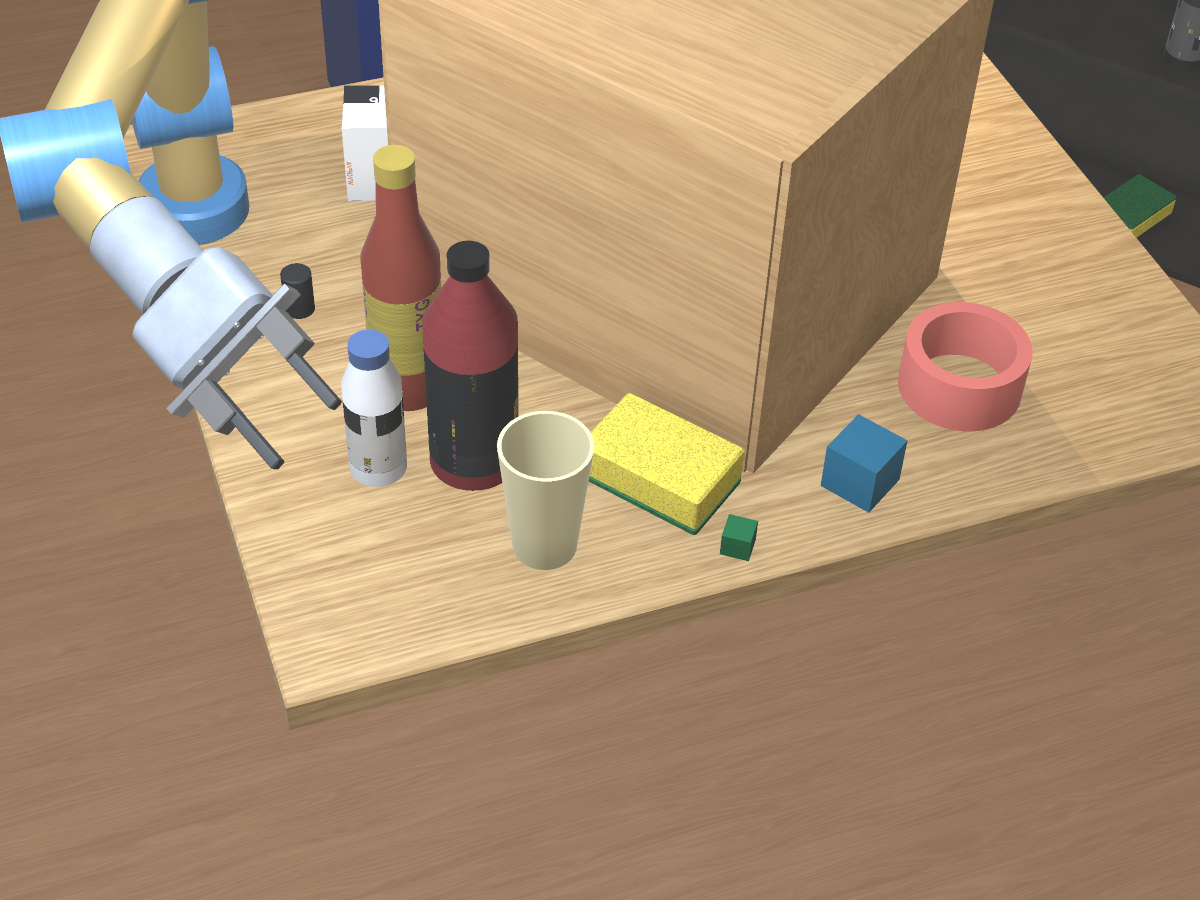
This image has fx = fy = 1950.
> Can you tell how far the cube located at column 863, row 463 is from the camera? (Unit: feet)
4.8 feet
> please estimate depth for pixel column 875, row 279
(Unit: feet)
5.1 feet
> Where along the depth axis is pixel column 873, row 53, counting from the camera? (Unit: feet)
4.5 feet
> Estimate the distance that separates the cube located at column 863, row 463 and the sponge located at column 664, row 463. (Unit: feet)
0.5 feet
